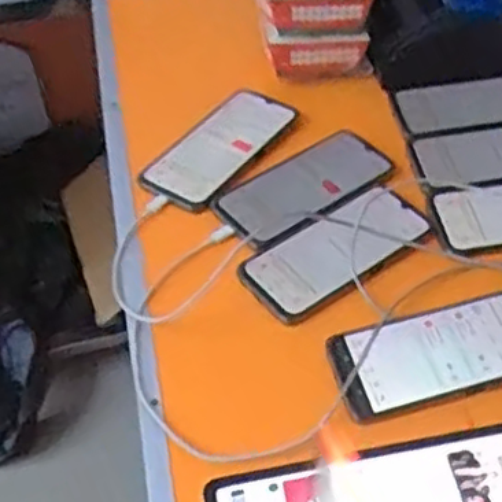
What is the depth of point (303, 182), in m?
0.765
